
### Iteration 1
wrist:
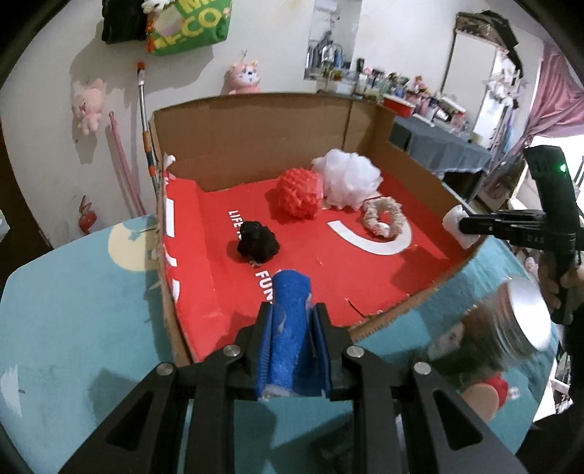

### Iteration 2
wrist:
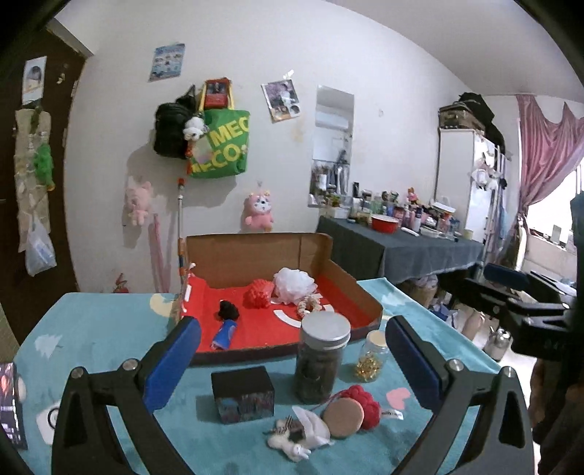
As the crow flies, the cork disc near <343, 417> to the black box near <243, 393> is 4.9 inches.
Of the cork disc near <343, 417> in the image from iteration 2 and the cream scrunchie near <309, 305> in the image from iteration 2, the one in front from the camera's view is the cork disc.
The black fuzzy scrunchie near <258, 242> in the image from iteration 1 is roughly 1.7 inches across.
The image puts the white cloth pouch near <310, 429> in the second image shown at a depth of 7.3 inches.
